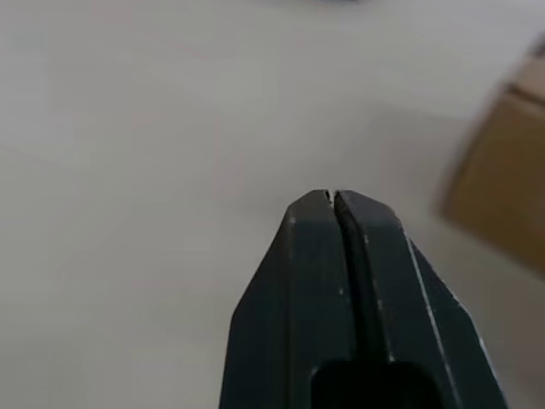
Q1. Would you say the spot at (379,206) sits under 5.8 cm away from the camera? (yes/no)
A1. No

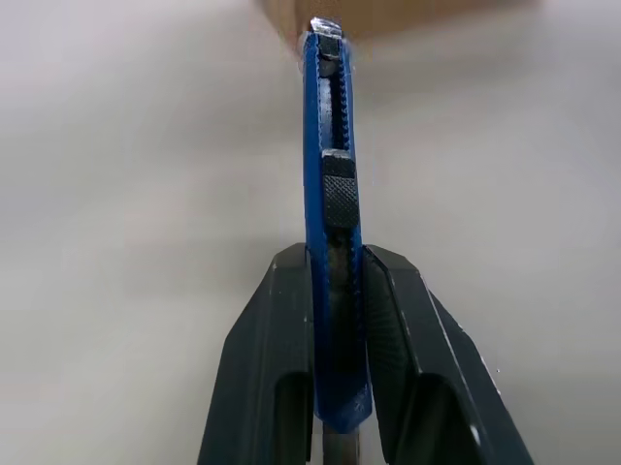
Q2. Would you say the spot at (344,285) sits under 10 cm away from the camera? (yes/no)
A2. Yes

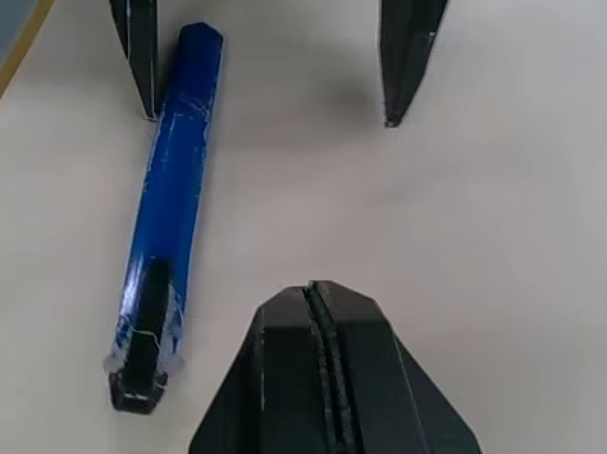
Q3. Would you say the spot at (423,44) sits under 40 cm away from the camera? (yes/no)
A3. Yes

